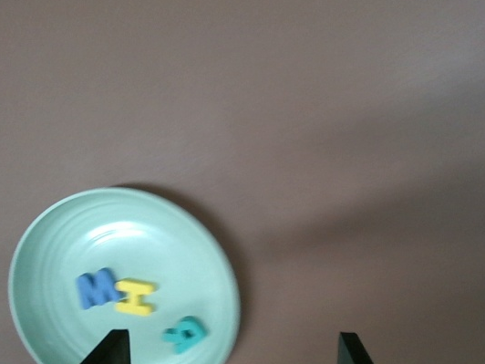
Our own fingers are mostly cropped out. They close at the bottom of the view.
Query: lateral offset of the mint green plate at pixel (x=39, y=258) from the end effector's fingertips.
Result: left 183 millimeters
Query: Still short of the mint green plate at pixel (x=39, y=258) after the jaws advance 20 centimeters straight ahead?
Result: no
